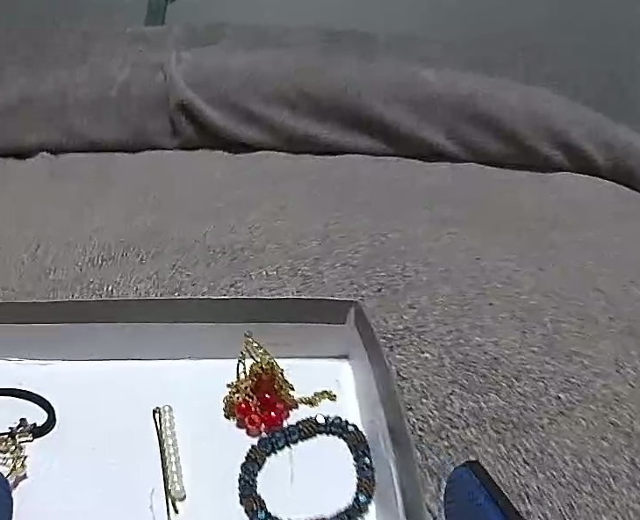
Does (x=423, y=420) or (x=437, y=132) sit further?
(x=437, y=132)

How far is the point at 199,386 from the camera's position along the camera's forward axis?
0.849 ft

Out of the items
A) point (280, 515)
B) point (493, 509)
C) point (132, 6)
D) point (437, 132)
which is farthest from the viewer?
point (132, 6)

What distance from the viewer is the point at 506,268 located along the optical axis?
408 mm

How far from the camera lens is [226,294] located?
35.3 centimetres

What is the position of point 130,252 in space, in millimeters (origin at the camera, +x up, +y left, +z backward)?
(8, 148, -408)

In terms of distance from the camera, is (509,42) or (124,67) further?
(509,42)

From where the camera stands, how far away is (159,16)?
2042mm

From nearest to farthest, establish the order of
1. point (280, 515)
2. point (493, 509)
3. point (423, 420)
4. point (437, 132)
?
point (493, 509)
point (280, 515)
point (423, 420)
point (437, 132)

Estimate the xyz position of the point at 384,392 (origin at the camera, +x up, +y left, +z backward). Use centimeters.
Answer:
(-5.4, -2.8, -22.1)

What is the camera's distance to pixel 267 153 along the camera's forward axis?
2.220ft

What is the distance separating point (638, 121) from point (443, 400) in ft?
7.897

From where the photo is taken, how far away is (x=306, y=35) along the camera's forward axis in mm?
1196

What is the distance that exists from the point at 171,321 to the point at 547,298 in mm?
260

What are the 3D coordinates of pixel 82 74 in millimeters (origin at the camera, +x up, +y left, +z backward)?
(304, 361, -761)

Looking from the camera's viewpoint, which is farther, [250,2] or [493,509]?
[250,2]

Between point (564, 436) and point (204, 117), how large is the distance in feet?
1.938

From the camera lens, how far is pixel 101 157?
668mm

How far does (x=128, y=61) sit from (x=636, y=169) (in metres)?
0.776

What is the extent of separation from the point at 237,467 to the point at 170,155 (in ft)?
1.747

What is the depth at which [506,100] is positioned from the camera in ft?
2.270

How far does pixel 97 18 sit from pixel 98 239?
2052 millimetres

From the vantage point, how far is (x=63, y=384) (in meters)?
0.253
